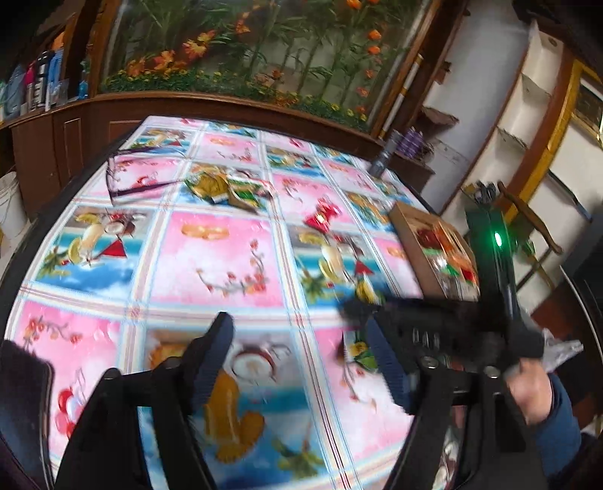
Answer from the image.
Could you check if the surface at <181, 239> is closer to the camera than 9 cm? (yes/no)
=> no
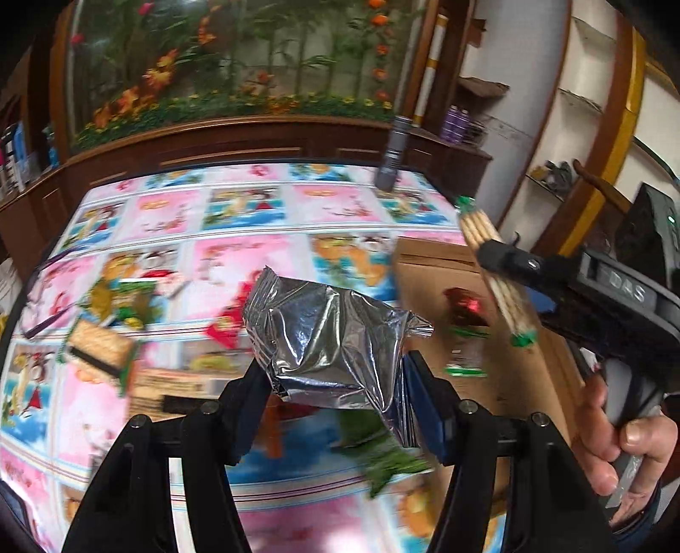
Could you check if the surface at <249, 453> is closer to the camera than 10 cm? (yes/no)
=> no
